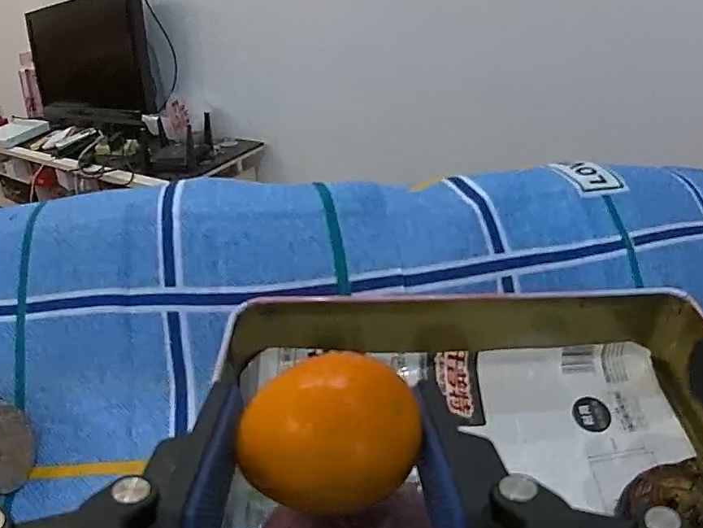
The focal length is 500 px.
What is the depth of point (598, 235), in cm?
22.7
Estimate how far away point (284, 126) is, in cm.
142.2
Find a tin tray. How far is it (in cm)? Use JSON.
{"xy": [452, 311], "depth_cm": 19.3}
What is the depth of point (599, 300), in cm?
18.7
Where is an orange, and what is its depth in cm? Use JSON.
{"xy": [327, 430], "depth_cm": 9.0}
